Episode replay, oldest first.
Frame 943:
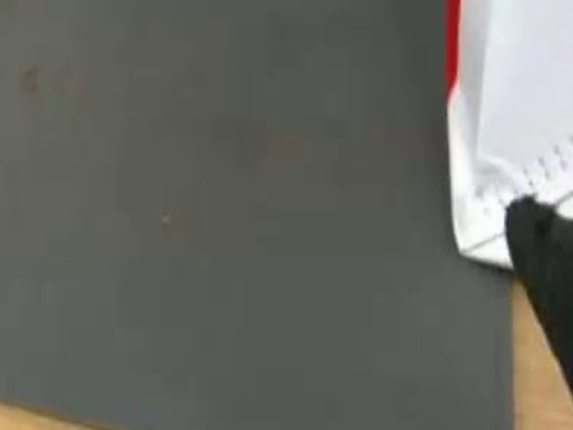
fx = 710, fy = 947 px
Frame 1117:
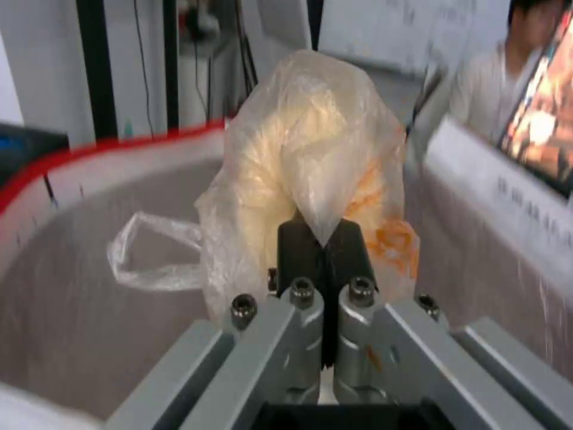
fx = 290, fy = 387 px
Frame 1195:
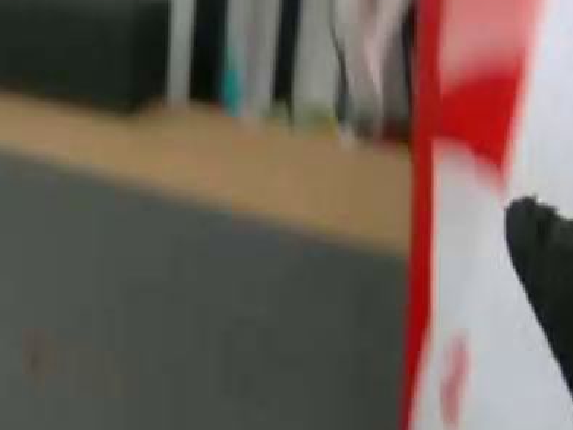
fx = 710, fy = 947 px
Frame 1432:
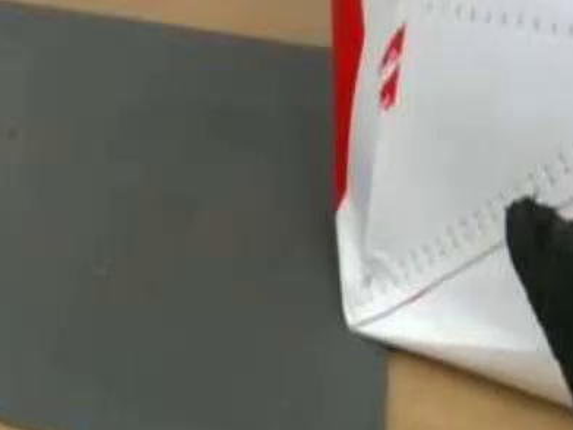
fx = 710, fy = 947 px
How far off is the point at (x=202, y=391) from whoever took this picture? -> 23.1 centimetres.
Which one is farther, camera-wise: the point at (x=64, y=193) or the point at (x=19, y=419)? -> The point at (x=64, y=193).
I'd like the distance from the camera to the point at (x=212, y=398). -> 23.0 centimetres.
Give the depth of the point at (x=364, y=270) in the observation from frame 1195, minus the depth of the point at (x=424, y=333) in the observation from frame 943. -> 34.4 centimetres.
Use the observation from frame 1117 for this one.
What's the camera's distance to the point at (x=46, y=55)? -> 63.2 centimetres.
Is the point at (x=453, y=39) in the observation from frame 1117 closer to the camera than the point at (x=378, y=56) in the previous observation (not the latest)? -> No.
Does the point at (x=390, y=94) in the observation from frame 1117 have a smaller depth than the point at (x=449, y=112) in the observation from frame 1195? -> No.
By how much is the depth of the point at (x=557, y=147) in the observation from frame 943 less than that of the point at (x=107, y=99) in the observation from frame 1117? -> 51.0 centimetres.
